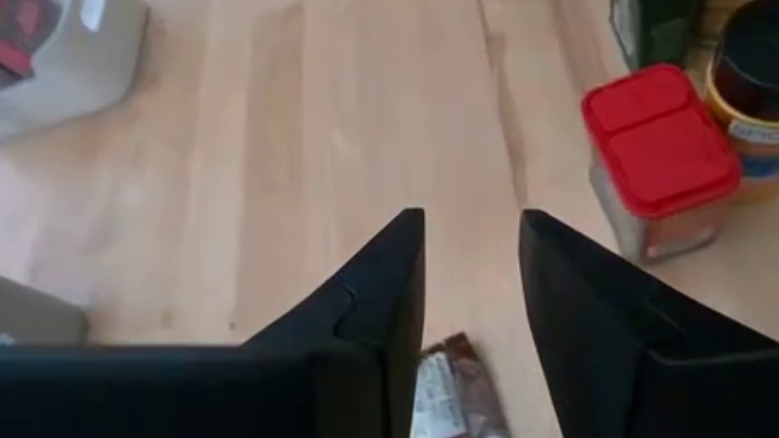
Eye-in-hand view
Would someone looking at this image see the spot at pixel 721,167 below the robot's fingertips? No.
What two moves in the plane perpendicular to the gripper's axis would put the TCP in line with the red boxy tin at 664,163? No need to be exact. The in-plane displacement from the gripper axis to the red boxy tin at 664,163 amounts to 0.09m right and 0.03m down.
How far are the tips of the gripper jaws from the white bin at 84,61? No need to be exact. Measured from the fingertips, the white bin at 84,61 is 0.43m away.
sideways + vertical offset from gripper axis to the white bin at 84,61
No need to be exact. The in-plane displacement from the gripper axis to the white bin at 84,61 amounts to 0.28m left and 0.03m down.
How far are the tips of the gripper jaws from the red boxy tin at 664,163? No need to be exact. Measured from the fingertips, the red boxy tin at 664,163 is 0.14m away.
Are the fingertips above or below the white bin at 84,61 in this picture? The fingertips appear below the white bin at 84,61 in the picture.
